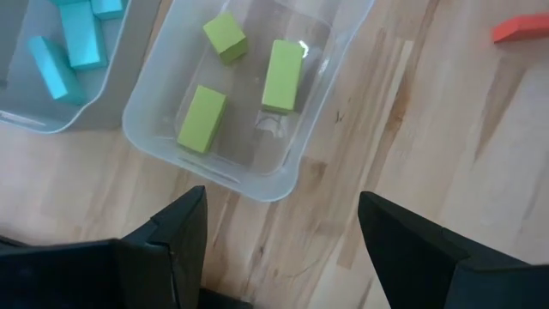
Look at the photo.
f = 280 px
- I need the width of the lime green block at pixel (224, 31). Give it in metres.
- That'd be about 0.029 m.
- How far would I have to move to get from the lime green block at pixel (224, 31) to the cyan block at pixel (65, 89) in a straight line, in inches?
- It comes to 6.1 in.
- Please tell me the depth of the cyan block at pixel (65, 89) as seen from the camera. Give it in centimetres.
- It's 25.2 cm away.
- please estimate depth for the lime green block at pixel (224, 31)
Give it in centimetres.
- It's roughly 25.5 cm from the lens.
